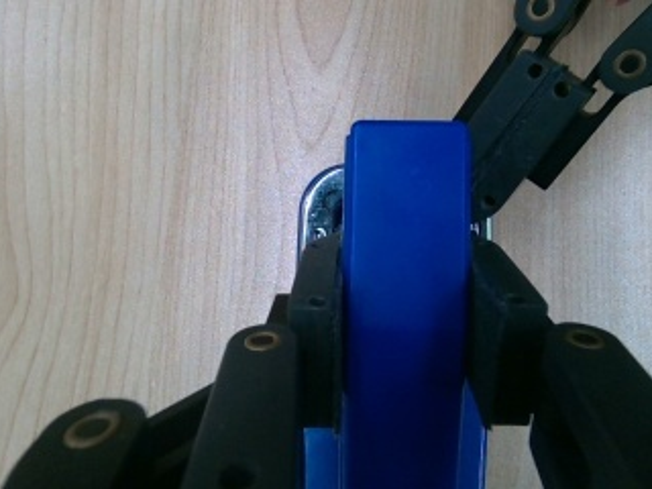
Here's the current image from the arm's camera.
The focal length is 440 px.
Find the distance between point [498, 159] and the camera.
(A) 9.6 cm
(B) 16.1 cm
(A) 9.6 cm
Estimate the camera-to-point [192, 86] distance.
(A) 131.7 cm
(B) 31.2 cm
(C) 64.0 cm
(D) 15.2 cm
(D) 15.2 cm
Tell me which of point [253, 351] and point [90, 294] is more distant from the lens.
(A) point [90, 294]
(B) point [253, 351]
(A) point [90, 294]
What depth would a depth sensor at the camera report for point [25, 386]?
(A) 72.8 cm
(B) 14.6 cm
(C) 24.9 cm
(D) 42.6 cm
(B) 14.6 cm
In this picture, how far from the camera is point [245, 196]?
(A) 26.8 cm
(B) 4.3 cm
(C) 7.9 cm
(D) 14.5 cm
(D) 14.5 cm
